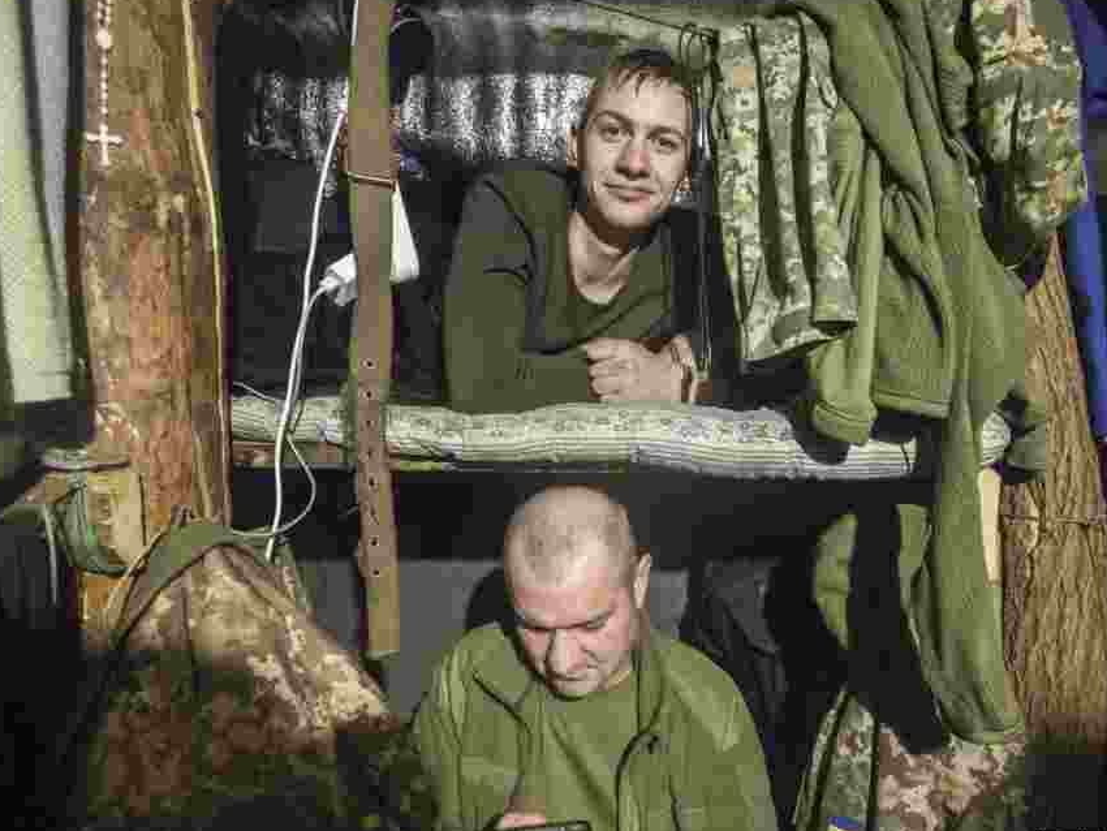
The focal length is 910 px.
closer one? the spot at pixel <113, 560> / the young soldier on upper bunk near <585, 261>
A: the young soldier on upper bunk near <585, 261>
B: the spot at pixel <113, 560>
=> B
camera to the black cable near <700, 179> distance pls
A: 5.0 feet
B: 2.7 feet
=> A
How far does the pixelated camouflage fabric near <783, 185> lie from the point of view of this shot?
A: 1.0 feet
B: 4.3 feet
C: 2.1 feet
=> B
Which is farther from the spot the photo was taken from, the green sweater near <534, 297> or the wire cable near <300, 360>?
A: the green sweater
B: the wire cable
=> A
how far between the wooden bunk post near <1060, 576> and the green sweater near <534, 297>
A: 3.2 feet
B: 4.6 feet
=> A
